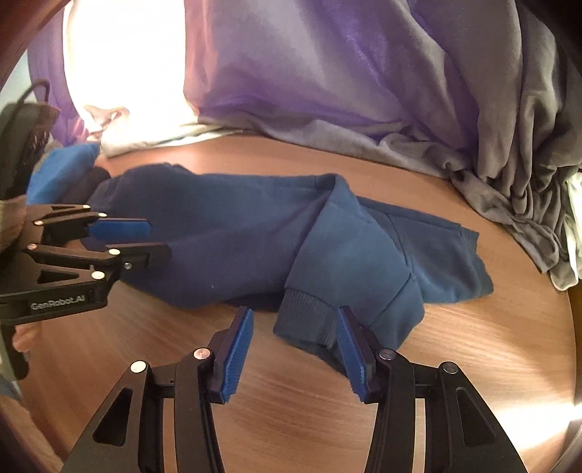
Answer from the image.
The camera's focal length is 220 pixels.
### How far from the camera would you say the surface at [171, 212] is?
I'd say 21.7cm.

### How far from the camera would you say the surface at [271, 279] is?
I'd say 16.9cm.

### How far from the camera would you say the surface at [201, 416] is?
I'd say 4.4cm.

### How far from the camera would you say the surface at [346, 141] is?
I'd say 31.3cm.

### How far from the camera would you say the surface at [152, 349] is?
I'd say 14.9cm.

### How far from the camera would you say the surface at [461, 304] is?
I'd say 17.4cm.

